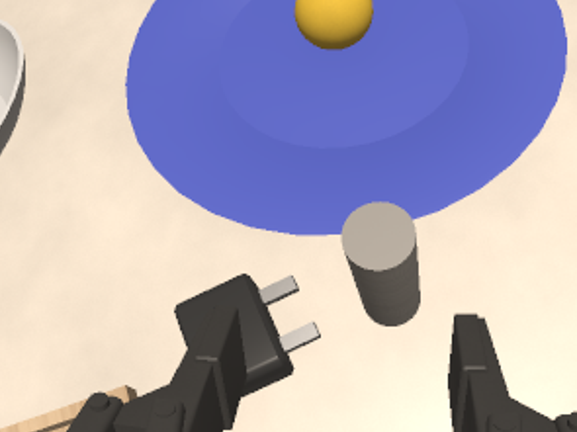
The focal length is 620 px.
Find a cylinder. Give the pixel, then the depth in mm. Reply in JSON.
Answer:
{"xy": [384, 260], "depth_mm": 191}

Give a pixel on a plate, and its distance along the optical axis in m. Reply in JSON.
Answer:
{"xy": [356, 106], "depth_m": 0.293}

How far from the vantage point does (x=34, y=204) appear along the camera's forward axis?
0.315 metres

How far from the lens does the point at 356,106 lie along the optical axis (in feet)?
0.961

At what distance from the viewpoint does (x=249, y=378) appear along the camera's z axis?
0.229 meters

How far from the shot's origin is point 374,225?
0.646ft

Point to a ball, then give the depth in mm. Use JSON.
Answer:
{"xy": [333, 10], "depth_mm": 279}

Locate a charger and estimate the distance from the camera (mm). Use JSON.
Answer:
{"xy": [255, 327], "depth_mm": 236}

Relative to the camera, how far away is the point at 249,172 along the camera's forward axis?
28.0 centimetres
